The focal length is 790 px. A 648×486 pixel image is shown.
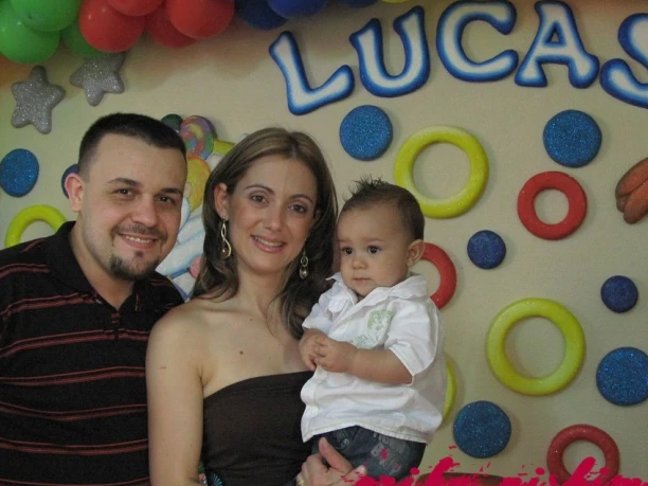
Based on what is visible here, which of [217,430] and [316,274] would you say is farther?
[316,274]

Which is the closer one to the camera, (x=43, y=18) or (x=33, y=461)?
(x=33, y=461)

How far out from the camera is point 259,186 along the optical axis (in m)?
1.81

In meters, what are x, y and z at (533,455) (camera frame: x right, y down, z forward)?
(0.72, 0.73, 2.69)

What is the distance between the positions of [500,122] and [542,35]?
33 centimetres

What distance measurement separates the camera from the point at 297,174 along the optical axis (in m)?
1.83

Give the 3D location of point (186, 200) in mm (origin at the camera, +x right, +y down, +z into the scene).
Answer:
(-551, -170, 3203)

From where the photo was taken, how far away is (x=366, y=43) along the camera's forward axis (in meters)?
2.95

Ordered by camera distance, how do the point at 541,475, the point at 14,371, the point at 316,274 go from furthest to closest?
1. the point at 541,475
2. the point at 316,274
3. the point at 14,371

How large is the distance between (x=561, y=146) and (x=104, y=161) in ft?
5.22

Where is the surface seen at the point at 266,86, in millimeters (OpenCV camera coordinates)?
(-230, -625, 3174)

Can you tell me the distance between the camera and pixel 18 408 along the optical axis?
5.42 feet

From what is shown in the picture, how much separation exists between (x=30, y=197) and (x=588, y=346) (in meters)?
2.42

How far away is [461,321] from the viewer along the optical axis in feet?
9.18

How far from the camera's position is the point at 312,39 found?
10.1 feet

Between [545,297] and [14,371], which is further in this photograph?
[545,297]

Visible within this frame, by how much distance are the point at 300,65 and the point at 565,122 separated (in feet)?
3.38

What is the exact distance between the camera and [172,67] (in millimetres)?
3337

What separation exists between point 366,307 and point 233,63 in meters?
1.85

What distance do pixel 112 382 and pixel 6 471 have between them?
0.27m

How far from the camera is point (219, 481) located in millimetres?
1685

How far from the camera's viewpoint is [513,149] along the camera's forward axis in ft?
9.14

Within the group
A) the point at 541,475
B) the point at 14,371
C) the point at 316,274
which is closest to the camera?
the point at 14,371
